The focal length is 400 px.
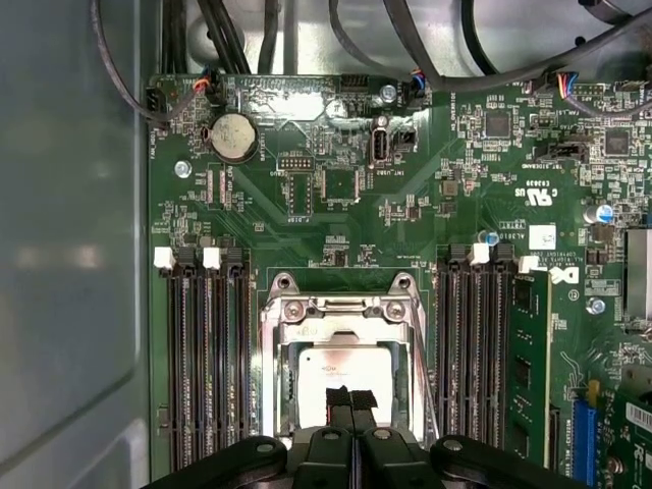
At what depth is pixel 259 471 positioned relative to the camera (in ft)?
0.317

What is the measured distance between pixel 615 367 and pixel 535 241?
7.3 centimetres

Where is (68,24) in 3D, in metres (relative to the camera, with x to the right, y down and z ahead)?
(-0.085, -0.074, 0.131)

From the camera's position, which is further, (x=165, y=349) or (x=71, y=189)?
(x=165, y=349)

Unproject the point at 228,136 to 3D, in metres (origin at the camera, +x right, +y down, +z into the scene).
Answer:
(-0.043, -0.051, 0.179)

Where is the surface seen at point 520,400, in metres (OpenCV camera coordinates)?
(0.085, 0.066, 0.175)

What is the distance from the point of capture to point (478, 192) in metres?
0.189

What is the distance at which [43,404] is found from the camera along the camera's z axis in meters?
0.117

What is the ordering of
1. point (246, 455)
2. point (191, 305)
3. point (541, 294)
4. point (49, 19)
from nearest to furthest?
point (246, 455) < point (49, 19) < point (541, 294) < point (191, 305)

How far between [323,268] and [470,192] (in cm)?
7.8

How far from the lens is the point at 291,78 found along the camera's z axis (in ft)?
0.609

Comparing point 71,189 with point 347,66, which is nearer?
point 71,189

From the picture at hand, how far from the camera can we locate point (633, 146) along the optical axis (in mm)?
190

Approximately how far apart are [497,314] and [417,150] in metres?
0.085

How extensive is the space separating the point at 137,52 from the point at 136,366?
139mm

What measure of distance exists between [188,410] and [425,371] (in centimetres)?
11.1

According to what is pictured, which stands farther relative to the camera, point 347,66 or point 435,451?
point 347,66

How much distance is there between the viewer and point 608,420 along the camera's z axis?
0.567ft

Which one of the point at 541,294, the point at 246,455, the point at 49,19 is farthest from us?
the point at 541,294

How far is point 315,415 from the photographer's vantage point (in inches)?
7.08

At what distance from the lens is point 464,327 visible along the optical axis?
187mm

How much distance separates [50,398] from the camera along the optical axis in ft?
0.396

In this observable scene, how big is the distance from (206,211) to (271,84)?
0.217 ft
